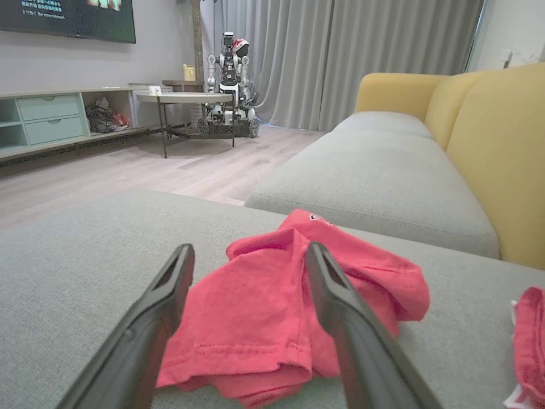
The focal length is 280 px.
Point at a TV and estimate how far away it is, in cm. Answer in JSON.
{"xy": [82, 19], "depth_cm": 214.8}
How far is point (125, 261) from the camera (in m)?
0.35
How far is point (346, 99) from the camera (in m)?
3.44
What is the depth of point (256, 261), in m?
0.23
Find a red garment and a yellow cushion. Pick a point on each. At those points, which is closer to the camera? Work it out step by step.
Red garment: at (251, 344), depth ≈ 19.8 cm
Yellow cushion: at (529, 141), depth ≈ 55.6 cm
Compare the depths: 19.8 < 55.6
Closer: red garment
